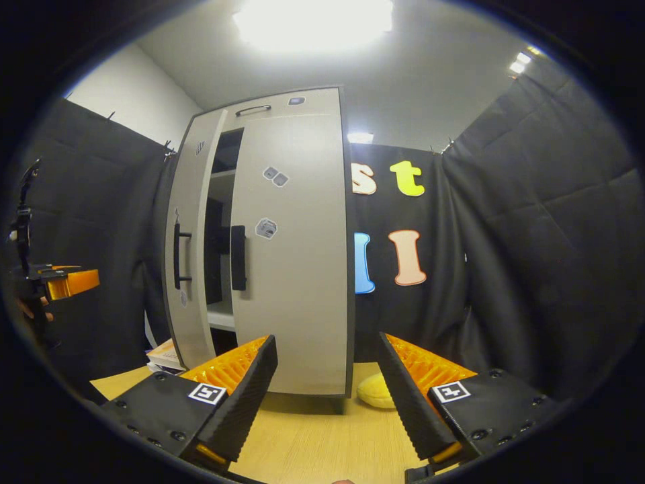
Looking at this photo, what's the depth of pixel (264, 215)? Roughly is fine. Around 0.43 m.
Estimate depth: pixel (431, 167). Roughly is fine. Around 1.10 m.
whether pixel (260, 196) is farther from the viewer than pixel (475, 320)
(yes/no) No.
How far back from the lens is pixel (420, 157)? Roughly is fine. Around 1.12 m.
